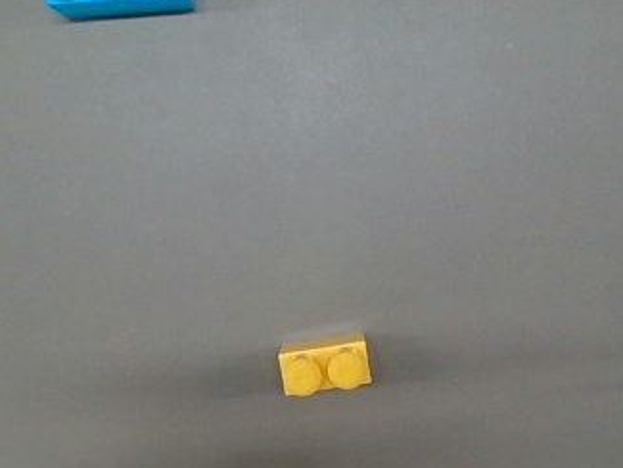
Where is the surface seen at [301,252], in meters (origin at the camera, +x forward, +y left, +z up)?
(0.553, 0.007, -0.014)

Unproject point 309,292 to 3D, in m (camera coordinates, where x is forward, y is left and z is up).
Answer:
(0.554, 0.001, -0.044)

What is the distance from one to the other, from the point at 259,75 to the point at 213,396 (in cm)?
24.0

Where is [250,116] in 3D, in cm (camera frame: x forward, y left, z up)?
(54.8, 4.4, 8.4)

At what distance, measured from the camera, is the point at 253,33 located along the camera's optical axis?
54.5cm

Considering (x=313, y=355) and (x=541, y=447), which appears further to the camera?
(x=541, y=447)

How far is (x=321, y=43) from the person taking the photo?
21.46 inches

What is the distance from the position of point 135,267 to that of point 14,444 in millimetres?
170

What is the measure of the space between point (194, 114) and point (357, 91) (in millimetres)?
119

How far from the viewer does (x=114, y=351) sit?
0.558 metres

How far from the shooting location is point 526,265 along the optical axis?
0.552 metres

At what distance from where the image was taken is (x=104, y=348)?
558mm

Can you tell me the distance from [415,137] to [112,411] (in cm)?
30.7

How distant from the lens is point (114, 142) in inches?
21.66

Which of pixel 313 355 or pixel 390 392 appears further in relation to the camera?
pixel 390 392

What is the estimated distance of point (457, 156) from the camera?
1.799 feet

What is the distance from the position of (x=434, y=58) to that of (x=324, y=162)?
0.107 meters

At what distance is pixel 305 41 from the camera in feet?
1.789

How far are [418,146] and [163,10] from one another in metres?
0.204

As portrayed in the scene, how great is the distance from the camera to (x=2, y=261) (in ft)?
1.821
